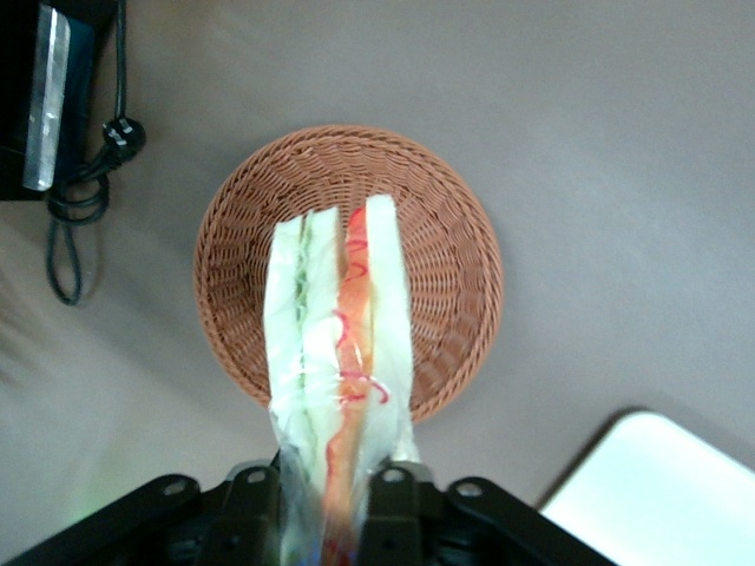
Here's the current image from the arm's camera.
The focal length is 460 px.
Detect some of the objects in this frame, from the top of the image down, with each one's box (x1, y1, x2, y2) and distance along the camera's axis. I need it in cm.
black power cable: [46, 0, 146, 305]; 46.6 cm
brown wicker basket: [195, 125, 504, 421]; 44.3 cm
white rectangular device: [540, 412, 755, 566]; 46.2 cm

